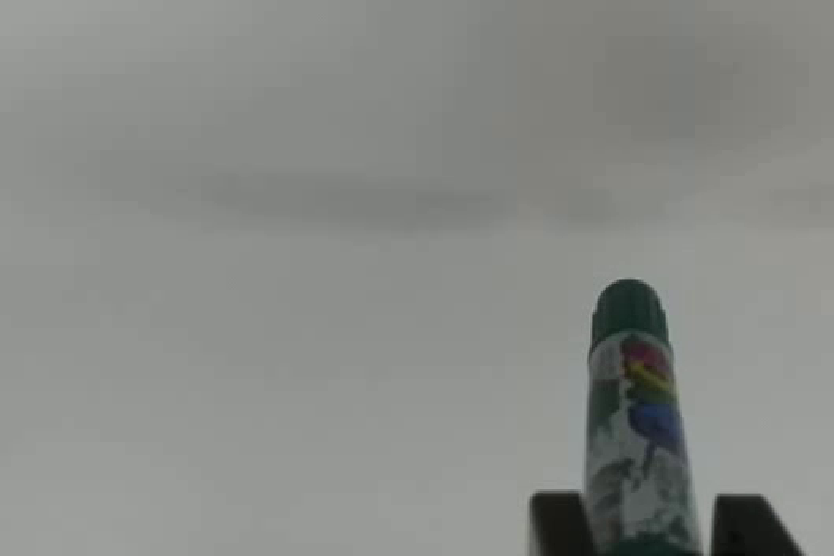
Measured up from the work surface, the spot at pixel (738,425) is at 0 mm.
